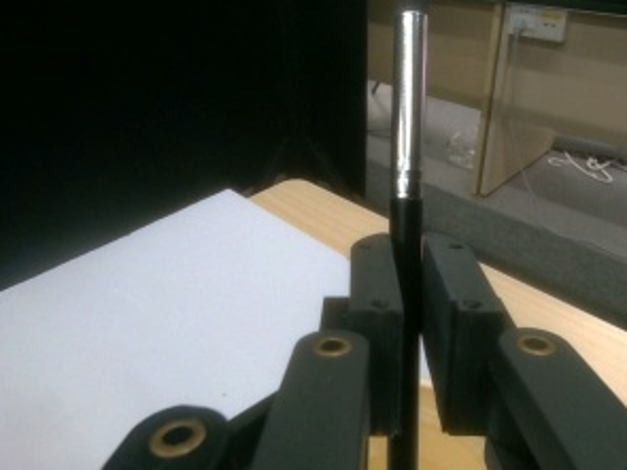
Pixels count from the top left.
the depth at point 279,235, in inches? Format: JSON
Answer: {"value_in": 18.6}
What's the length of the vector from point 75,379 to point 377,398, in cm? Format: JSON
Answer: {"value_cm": 33.5}
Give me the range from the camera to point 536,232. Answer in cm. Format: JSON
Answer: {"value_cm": 154.9}
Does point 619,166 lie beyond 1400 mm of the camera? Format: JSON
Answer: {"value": true}
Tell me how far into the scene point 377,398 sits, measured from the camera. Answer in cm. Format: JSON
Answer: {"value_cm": 7.3}
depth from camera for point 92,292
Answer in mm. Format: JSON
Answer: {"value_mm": 423}
